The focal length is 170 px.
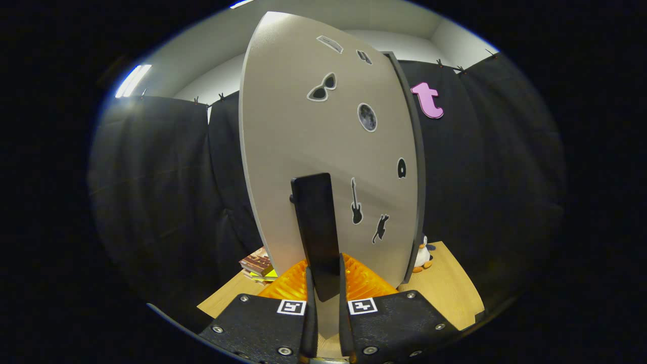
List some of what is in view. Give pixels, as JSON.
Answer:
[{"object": "wooden table", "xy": [449, 288]}, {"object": "penguin toy", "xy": [422, 253]}, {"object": "dark handle", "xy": [317, 227]}]

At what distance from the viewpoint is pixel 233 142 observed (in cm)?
75.4
